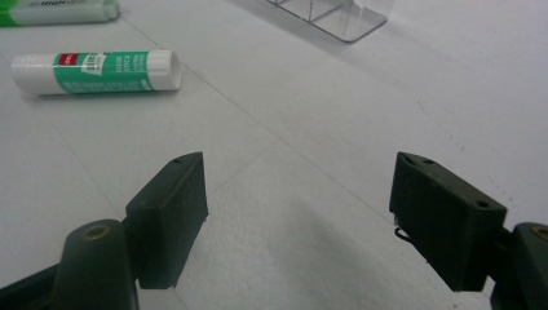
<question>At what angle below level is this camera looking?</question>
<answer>55 deg.</answer>
